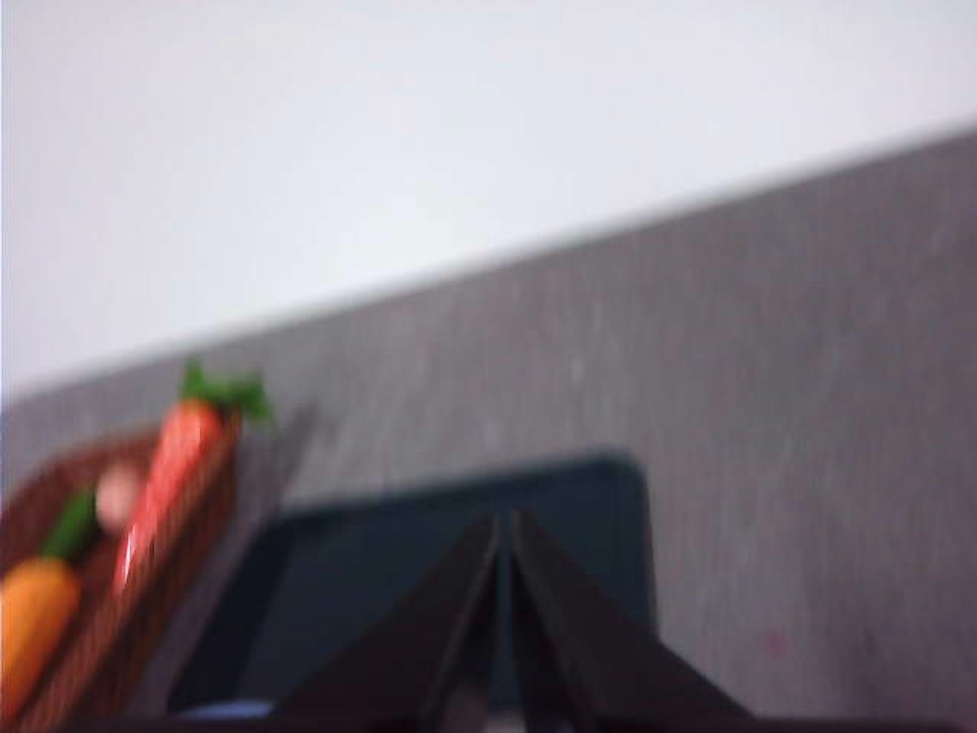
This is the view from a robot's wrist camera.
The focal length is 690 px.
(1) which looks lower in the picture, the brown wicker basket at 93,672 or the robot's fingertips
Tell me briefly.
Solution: The brown wicker basket at 93,672 is lower in the picture.
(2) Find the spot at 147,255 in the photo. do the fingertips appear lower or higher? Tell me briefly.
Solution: The fingertips are lower in the photo.
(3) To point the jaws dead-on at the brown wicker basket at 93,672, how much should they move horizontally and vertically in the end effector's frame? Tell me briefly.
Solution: Move the gripper 20.9 cm left and 20.3 cm down.
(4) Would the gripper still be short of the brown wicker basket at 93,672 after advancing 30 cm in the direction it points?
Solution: No
